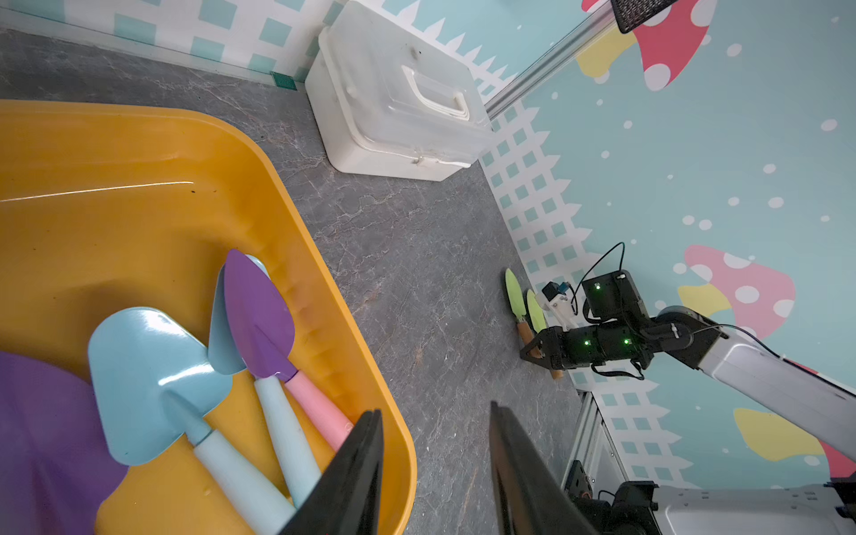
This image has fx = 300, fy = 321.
<question>Can you tell me the distance from the gripper's fingers to the purple shovel at (257, 310) in metres? No need to be exact. Number only.</question>
<answer>0.23</answer>
